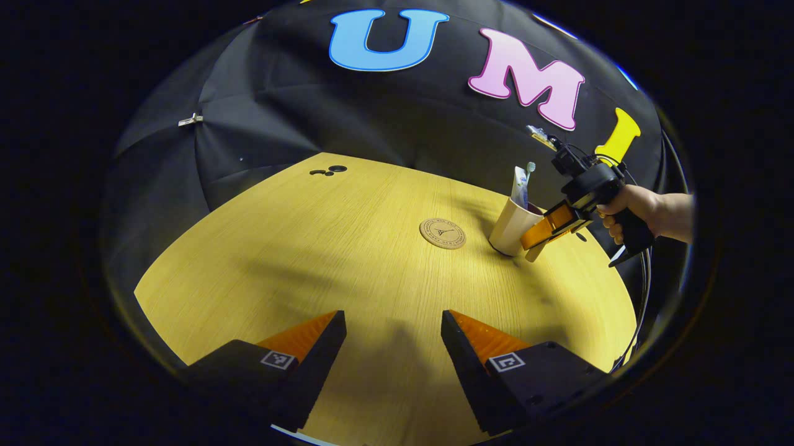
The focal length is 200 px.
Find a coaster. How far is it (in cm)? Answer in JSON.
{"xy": [442, 233], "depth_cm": 36.1}
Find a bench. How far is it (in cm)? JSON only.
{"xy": [347, 247], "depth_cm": 29.4}
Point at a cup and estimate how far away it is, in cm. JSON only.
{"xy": [512, 226], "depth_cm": 30.7}
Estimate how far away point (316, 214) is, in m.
0.345
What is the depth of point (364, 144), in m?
0.573
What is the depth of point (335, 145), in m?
0.588
